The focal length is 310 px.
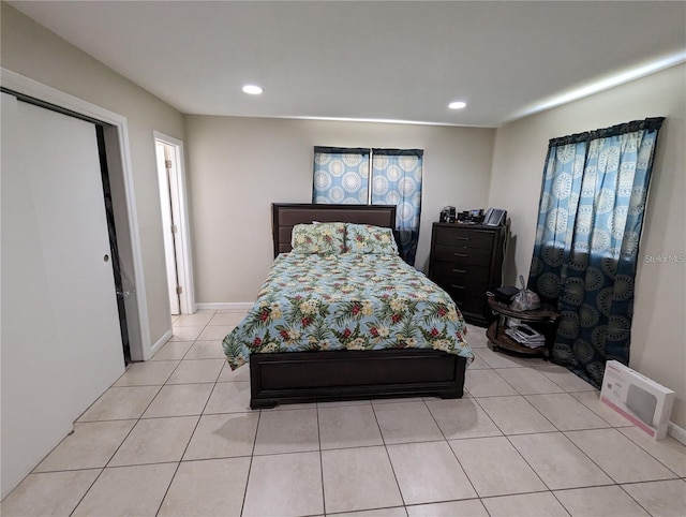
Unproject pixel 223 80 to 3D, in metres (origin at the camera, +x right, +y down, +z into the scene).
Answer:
(-0.90, -1.34, 2.36)

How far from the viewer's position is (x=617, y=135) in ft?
7.38

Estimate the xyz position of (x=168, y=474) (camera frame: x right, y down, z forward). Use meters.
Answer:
(-0.90, 1.12, 1.61)

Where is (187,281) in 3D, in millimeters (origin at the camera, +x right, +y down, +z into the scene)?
(-1845, 273, 3688)

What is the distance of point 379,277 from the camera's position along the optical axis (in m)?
2.56

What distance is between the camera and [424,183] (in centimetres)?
385

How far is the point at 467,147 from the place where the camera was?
3828mm

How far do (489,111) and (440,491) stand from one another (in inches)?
123

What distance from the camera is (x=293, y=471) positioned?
5.41ft

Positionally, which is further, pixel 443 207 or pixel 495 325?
pixel 443 207

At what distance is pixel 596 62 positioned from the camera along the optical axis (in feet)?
6.40

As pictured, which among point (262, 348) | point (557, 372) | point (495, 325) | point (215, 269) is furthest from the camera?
point (215, 269)

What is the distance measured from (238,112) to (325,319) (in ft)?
8.10

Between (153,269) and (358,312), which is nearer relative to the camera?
(358,312)

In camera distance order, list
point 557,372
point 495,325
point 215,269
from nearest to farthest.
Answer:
point 557,372
point 495,325
point 215,269

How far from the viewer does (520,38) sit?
1647 mm

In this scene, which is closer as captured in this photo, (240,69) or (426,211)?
(240,69)

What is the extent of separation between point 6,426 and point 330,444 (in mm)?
1576

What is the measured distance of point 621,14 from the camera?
4.72 feet

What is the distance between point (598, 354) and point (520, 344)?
1.87 ft

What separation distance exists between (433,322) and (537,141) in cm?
232

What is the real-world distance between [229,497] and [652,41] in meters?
3.21

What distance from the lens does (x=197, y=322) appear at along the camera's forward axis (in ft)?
11.6
